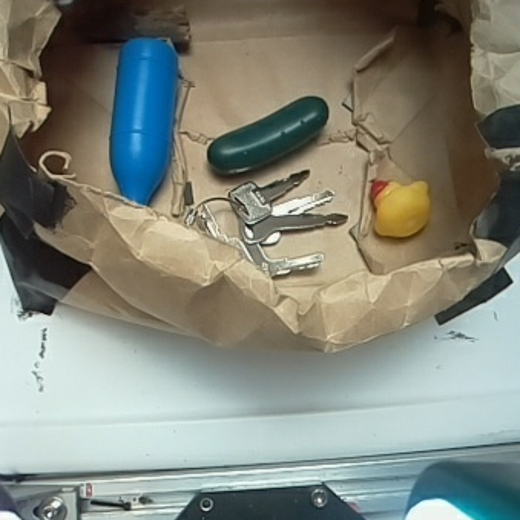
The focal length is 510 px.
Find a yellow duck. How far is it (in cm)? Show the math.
Pixel: (404, 207)
Edges: (373, 209), (430, 209)
Span in pixels = 430 − 373 = 57 px
Actual span ≈ 3.1 cm
Distance = focal length × actual span / span in pixels = 510 × 3.1 / 57 = 27.7 cm
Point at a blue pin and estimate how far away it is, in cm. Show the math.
Pixel: (143, 115)
Edges: (113, 117), (174, 124)
Span in pixels = √((174 − 113)² + (124 − 117)²) = 61 px
Actual span ≈ 3.4 cm
Distance = focal length × actual span / span in pixels = 510 × 3.4 / 61 = 28.4 cm
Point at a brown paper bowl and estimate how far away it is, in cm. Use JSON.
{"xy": [195, 283], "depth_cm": 18.1}
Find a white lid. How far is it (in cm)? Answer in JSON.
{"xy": [240, 385], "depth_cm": 28.9}
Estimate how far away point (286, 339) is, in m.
0.187
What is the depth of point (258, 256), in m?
0.294
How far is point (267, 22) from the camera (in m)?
0.305
